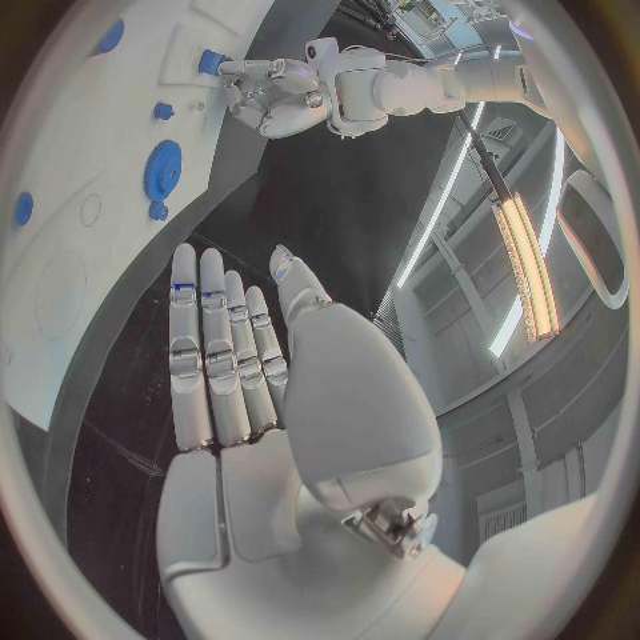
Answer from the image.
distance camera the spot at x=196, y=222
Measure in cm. That's 31.1 centimeters.
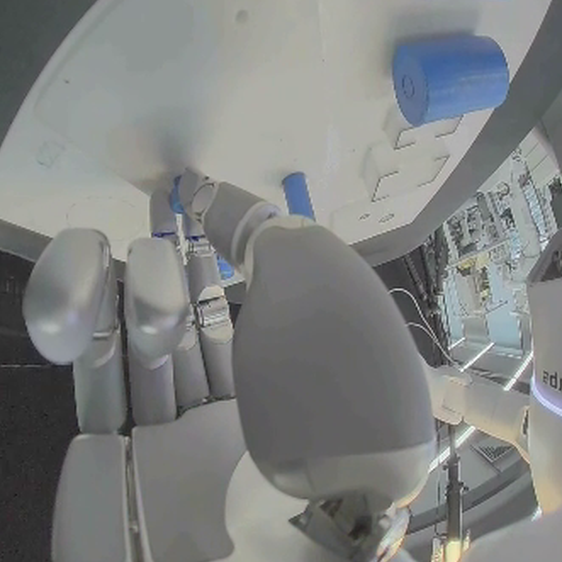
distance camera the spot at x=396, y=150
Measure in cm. That's 14.3 centimeters.
